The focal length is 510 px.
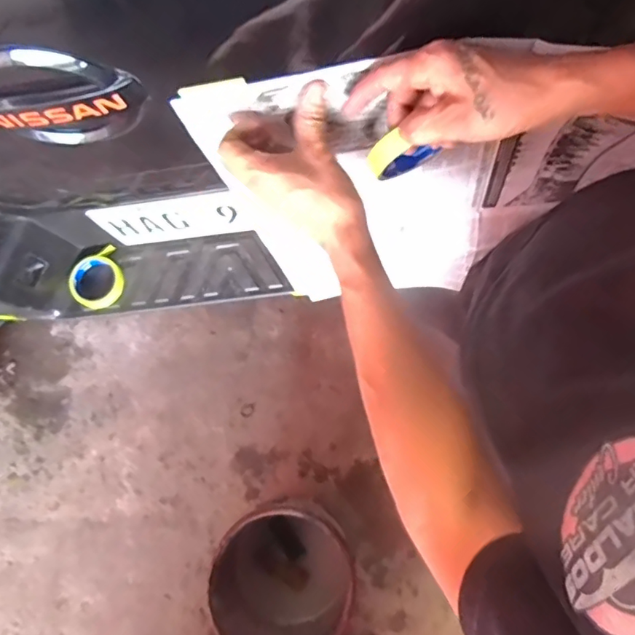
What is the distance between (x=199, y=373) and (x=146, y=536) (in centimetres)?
44.7

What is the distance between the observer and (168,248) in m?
0.921

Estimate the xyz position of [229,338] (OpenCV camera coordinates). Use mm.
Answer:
(-244, 60, 1409)

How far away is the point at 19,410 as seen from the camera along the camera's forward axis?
56.36 inches

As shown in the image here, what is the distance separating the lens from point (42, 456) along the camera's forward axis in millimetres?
1406

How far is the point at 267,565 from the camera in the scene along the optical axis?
3.878 feet

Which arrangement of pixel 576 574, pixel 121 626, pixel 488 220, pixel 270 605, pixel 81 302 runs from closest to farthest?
1. pixel 576 574
2. pixel 488 220
3. pixel 81 302
4. pixel 270 605
5. pixel 121 626

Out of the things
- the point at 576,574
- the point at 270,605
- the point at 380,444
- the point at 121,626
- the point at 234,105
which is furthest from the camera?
the point at 121,626

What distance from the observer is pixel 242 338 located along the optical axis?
1.405 metres

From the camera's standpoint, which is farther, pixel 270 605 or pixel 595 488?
pixel 270 605

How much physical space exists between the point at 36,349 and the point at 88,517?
0.489 metres

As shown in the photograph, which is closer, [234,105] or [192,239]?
[234,105]

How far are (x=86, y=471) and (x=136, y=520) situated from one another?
0.199 meters

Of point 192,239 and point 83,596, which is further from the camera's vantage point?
point 83,596

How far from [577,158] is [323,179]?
1.064 feet

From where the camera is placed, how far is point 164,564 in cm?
132.1

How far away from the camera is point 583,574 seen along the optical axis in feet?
0.689

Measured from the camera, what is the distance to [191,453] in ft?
4.534

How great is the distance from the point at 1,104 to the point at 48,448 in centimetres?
125.2

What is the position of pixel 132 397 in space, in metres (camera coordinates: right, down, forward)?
(-0.517, 0.225, 1.416)

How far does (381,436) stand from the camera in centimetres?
38.7

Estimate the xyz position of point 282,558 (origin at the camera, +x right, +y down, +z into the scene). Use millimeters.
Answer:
(-82, 570, 1199)

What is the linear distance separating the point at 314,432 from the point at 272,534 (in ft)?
0.924
